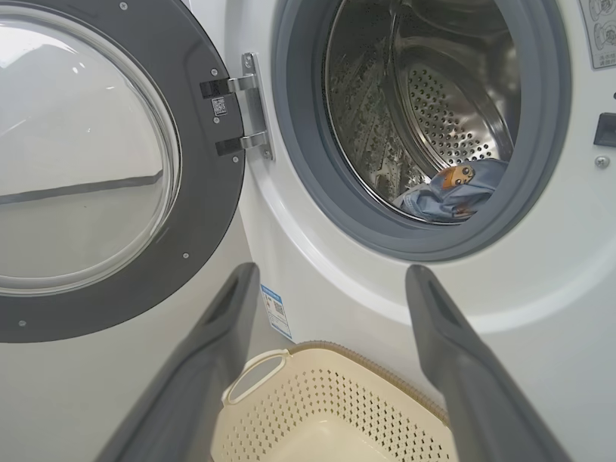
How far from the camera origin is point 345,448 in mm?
546

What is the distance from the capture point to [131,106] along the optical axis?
0.420m

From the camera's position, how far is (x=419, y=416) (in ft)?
1.473

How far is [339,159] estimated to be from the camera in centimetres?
53.9

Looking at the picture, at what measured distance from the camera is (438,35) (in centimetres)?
64.1

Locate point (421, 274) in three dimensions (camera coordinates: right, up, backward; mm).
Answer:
(30, -11, -97)

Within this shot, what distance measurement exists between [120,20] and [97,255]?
0.268m

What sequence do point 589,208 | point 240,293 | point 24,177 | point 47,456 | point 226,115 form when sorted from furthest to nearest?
1. point 47,456
2. point 226,115
3. point 24,177
4. point 589,208
5. point 240,293

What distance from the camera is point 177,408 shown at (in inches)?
2.49

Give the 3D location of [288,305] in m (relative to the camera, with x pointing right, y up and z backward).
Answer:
(-0.037, -0.134, -0.659)

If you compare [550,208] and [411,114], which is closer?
[550,208]

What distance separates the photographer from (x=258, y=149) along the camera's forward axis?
546mm

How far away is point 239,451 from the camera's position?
0.500 m

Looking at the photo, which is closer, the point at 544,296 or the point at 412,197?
the point at 544,296

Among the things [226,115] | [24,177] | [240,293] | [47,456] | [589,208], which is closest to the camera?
[240,293]

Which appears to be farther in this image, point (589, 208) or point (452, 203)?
point (452, 203)

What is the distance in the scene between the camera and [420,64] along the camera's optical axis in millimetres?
689

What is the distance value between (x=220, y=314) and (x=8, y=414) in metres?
0.854

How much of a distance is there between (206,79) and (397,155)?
14.61 inches

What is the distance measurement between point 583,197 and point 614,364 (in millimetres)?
135

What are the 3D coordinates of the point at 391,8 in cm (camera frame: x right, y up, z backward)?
(14.8, 39.6, -66.6)

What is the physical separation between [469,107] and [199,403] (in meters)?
0.699

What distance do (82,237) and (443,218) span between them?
1.417ft
